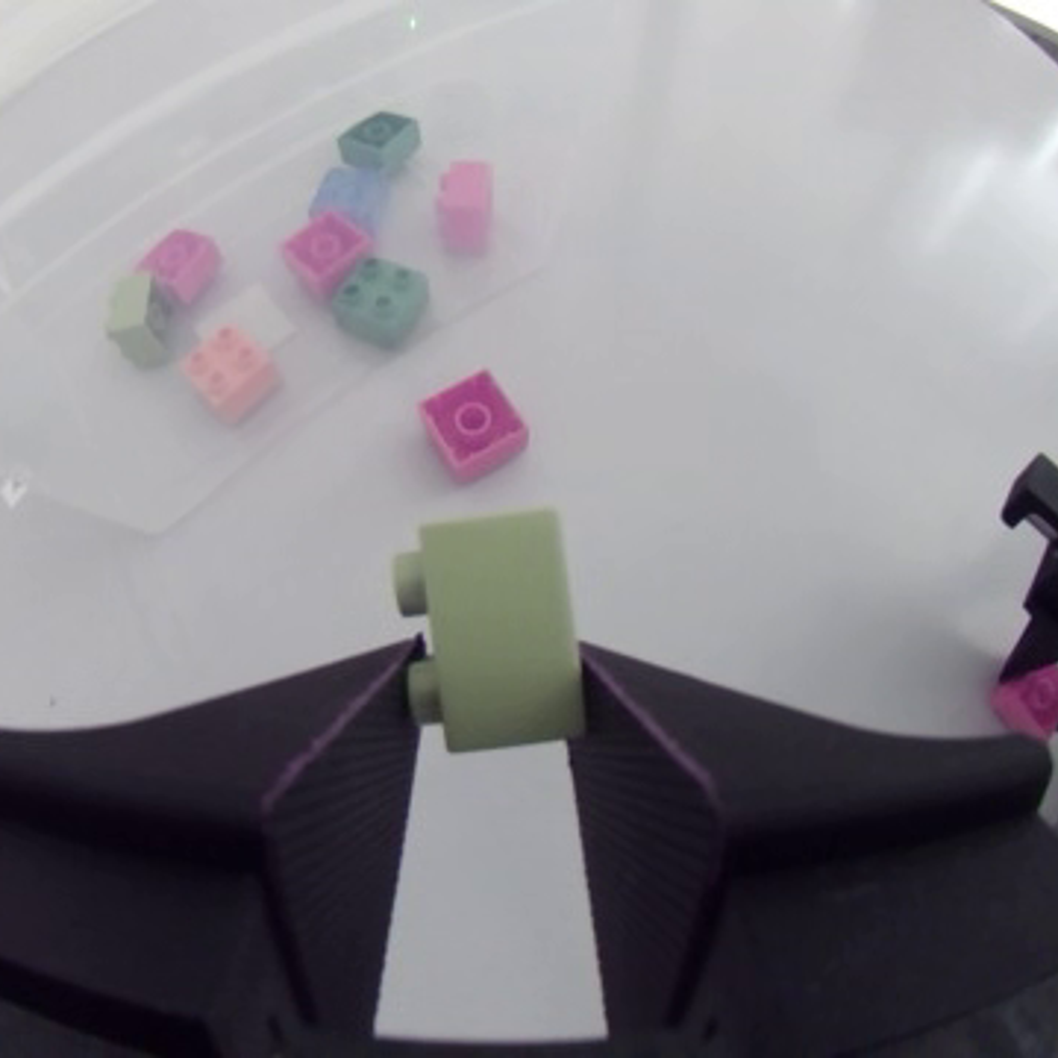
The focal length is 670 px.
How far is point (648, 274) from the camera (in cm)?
30.3
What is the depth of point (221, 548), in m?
0.257
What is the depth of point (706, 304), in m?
0.297
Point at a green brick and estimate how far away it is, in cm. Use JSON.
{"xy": [495, 630], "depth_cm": 9.0}
